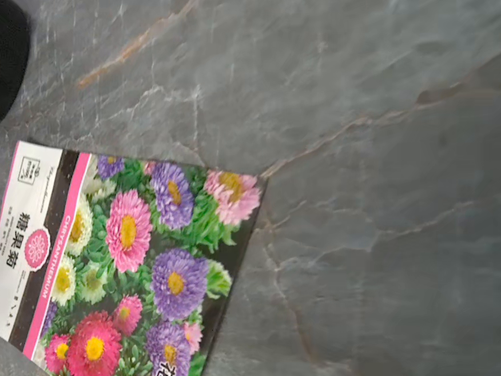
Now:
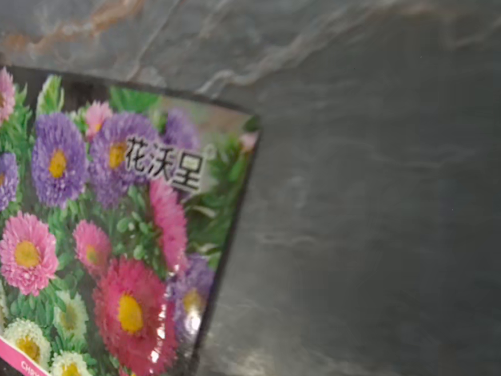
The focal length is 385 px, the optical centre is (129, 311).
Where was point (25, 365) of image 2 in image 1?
out of view
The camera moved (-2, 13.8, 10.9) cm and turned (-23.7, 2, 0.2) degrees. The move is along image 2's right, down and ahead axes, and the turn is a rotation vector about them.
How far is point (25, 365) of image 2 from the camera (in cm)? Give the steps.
In image 1: out of view, so can't triangulate
Estimated depth: about 17.2 cm
